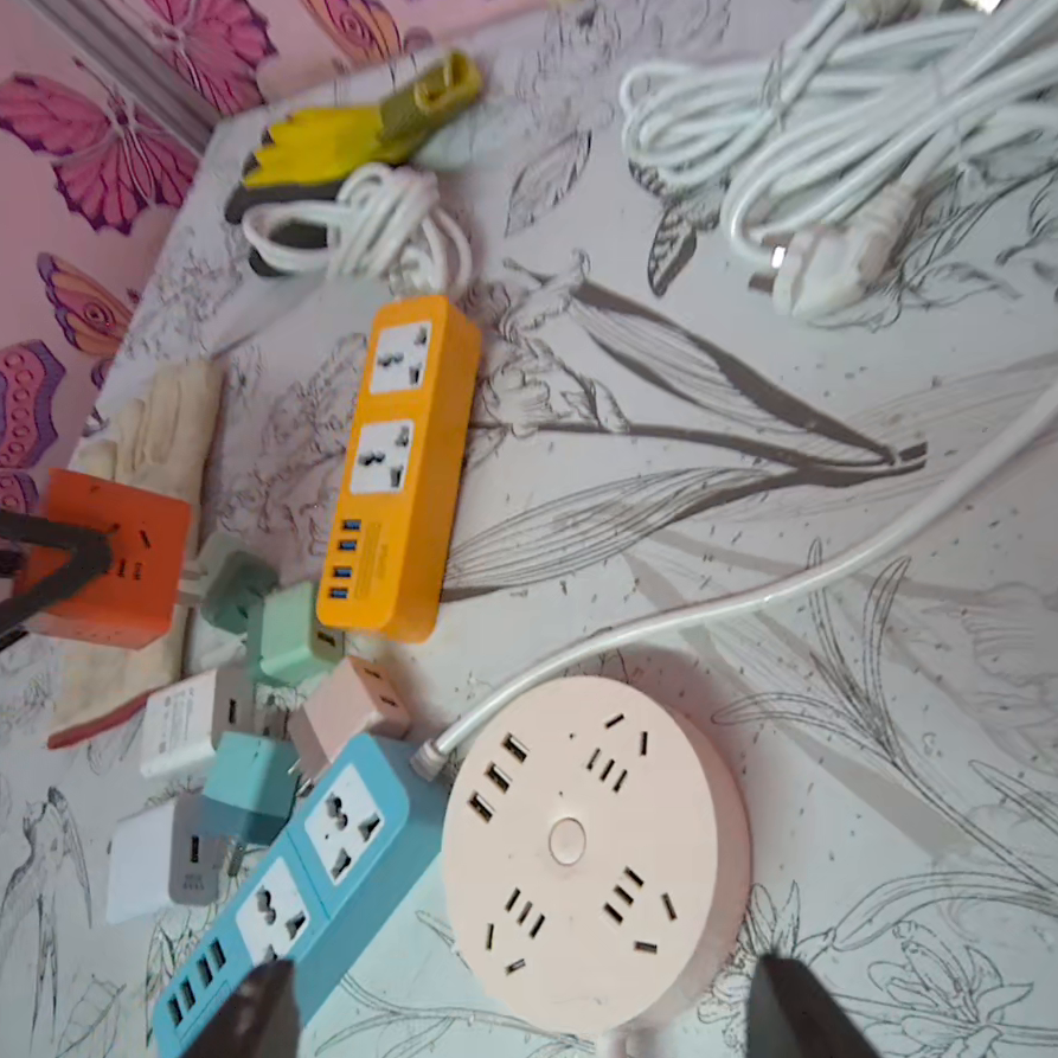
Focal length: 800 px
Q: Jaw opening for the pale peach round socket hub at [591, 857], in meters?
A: I'd estimate 0.11 meters.
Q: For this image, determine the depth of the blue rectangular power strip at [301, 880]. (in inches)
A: Somewhere near 13 inches.
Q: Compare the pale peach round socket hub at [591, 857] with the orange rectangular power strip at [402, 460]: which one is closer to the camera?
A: The pale peach round socket hub is closest.
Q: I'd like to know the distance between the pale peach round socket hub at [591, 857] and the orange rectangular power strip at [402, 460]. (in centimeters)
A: approx 19 centimeters
